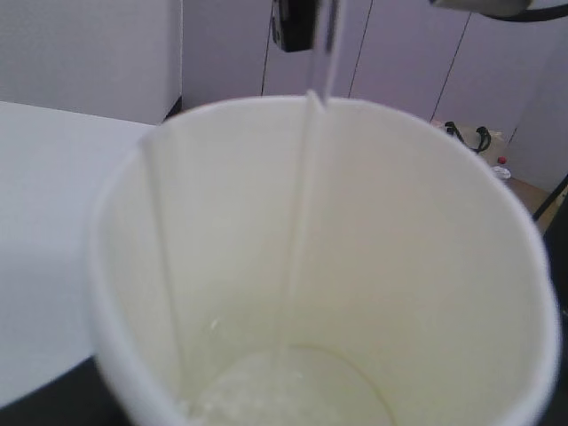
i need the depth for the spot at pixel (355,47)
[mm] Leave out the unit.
1721

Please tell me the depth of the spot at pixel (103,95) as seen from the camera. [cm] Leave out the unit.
102.6

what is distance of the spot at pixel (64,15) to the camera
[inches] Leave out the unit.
31.5

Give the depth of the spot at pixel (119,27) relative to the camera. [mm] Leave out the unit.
1034

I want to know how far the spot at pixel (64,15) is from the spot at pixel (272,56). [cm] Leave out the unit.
98.3

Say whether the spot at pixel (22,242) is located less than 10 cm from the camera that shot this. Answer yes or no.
no

